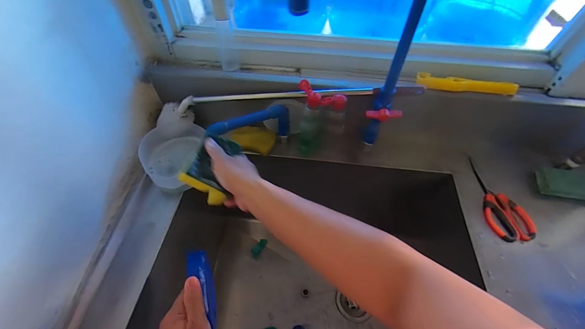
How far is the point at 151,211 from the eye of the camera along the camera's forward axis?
525 mm

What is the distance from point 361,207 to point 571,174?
0.491 m

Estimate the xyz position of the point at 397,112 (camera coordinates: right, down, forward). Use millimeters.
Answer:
(201, -99, 496)

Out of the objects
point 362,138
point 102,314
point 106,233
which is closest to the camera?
point 102,314

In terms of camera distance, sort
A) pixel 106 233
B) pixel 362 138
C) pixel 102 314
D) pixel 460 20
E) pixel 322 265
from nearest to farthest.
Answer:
1. pixel 322 265
2. pixel 102 314
3. pixel 106 233
4. pixel 362 138
5. pixel 460 20

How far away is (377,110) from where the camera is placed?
0.501 metres

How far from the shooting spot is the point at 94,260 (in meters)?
0.458

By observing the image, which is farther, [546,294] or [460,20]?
[460,20]

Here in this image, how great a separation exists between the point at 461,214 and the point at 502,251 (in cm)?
9.3

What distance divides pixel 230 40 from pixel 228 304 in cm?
94.8

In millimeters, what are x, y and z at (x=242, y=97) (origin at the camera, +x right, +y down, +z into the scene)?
(-116, -155, 594)

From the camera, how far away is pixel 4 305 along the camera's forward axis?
32.0 cm

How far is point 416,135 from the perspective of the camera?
74.7cm

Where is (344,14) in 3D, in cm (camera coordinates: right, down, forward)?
(13.8, -39.8, 68.3)

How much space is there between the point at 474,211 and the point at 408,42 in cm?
37.7

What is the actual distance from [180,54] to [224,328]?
3.162 feet

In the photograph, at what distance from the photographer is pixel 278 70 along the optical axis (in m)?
0.621

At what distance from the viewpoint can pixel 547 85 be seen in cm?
56.5

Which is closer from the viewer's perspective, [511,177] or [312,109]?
[312,109]

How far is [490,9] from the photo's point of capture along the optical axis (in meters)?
0.670

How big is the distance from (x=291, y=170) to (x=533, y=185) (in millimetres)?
651

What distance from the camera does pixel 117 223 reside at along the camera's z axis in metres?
0.498
